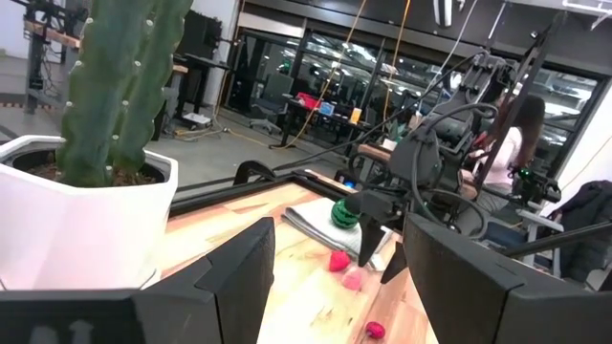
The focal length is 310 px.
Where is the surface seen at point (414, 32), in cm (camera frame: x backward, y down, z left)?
(-429.5, -199.7, -147.0)

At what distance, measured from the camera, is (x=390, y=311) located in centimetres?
43.4

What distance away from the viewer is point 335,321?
0.379 meters

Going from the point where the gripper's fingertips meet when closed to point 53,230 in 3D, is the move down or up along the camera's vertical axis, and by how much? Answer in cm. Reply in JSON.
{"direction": "down", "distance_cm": 2.1}

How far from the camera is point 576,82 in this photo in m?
3.786

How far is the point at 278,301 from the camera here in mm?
381

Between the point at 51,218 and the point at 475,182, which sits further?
the point at 475,182

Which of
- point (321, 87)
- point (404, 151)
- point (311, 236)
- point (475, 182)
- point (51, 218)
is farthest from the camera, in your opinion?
point (321, 87)

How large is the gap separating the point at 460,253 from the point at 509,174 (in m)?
2.221

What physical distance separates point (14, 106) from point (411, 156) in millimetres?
4213

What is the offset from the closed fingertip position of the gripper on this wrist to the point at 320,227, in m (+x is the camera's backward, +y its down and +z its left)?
(-0.487, 0.083, -0.012)

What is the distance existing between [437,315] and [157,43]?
262 mm

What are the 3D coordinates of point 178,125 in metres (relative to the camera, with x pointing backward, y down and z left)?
(-3.926, -0.628, 1.663)

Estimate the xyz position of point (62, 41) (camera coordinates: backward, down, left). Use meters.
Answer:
(-2.744, -1.196, 2.208)

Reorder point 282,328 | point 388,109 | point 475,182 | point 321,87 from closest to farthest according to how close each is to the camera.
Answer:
1. point 282,328
2. point 475,182
3. point 388,109
4. point 321,87

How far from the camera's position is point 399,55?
4.393 metres

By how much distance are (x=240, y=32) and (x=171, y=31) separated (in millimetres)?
5357

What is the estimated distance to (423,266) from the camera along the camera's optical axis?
0.091 metres

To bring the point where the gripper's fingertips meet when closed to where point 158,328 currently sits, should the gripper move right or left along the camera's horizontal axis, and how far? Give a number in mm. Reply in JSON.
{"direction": "left", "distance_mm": 30}

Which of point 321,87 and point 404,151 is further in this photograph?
point 321,87

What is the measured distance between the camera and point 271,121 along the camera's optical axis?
4.957 meters

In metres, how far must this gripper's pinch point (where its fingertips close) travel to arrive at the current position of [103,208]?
0.198

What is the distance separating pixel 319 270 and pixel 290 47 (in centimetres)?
484.8

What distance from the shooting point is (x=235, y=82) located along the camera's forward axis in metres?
5.149

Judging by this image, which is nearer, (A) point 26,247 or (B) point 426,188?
(A) point 26,247

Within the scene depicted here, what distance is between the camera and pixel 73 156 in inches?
9.39

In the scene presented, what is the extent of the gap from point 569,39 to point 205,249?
5.107 meters
